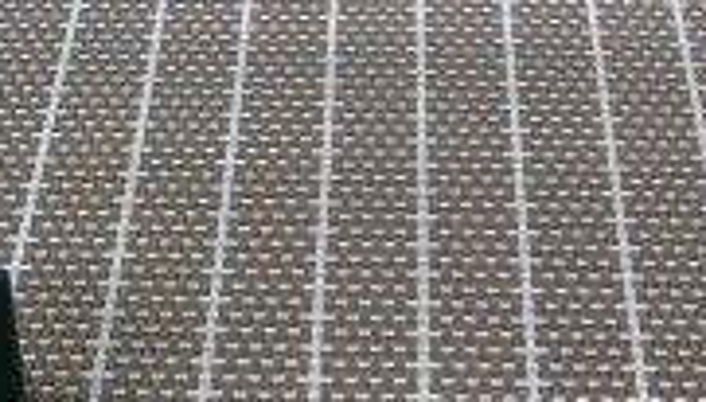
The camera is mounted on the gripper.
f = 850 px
[request] For this image, determine the depth of the placemat seen at column 399, row 232. In cm, please.
[reply] 10.9cm
[request] distance from camera to point column 684, row 185? In cm, please.
[reply] 11.2cm
[request] How far away from the viewer does point column 505, row 372 sit? In cm, please.
[reply] 9.9cm
[request] Given point column 208, row 40 and point column 353, row 329, return the one closer to the camera.
[reply] Point column 353, row 329
[request] Pick the farther one: point column 353, row 396 or point column 524, row 56.
[reply] Point column 524, row 56
